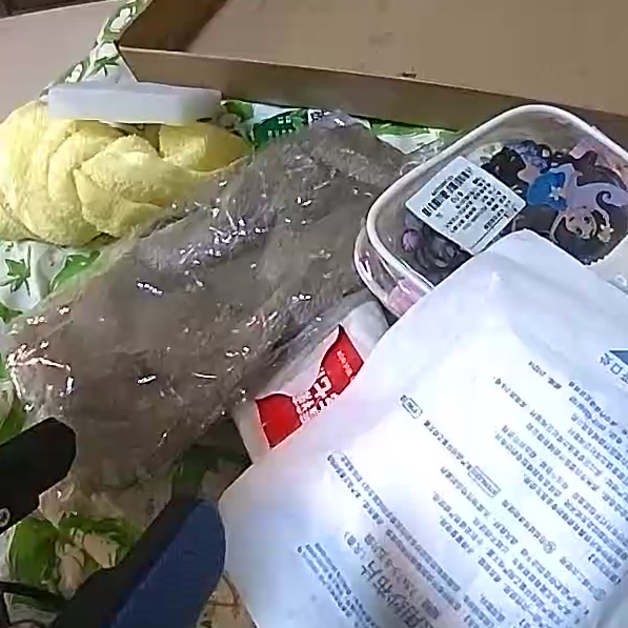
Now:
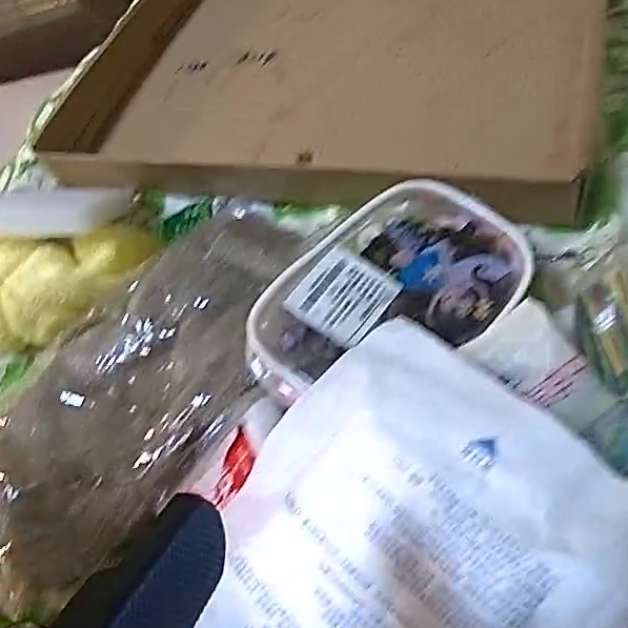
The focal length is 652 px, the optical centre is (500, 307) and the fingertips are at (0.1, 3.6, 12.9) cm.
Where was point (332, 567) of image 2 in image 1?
[455, 472]
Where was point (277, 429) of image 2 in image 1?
[390, 332]
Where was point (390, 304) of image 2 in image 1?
[514, 218]
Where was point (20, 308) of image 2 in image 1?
[97, 195]
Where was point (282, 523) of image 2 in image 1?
[398, 424]
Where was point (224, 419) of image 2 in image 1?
[321, 321]
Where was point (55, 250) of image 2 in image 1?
[140, 140]
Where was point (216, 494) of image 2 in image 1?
[310, 397]
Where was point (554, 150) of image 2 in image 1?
out of view
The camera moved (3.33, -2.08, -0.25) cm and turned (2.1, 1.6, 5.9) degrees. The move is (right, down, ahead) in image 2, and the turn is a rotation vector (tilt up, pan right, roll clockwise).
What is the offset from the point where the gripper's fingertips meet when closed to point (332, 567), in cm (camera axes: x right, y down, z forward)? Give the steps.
In image 1: (455, 472)
Lens distortion: too large to triangulate
Depth by eye ≈ 15.7 cm
Right of the camera ≈ -4.4 cm
Down from the camera ≈ 6.8 cm
Offset = (right, down, depth) - fingertips = (-4.4, 6.8, 15.7) - (0.1, 3.6, 12.9) = (-4.5, 3.2, 2.8) cm
Between the fingers? no
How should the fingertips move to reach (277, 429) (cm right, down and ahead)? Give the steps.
In image 1: (390, 332)
Lens distortion: too large to triangulate
Depth by eye ≈ 18.8 cm
Right of the camera ≈ -6.8 cm
Down from the camera ≈ 3.7 cm
Offset = (right, down, depth) - fingertips = (-6.8, 3.7, 18.8) - (0.1, 3.6, 12.9) = (-6.9, 0.1, 5.9) cm
Between the fingers? no
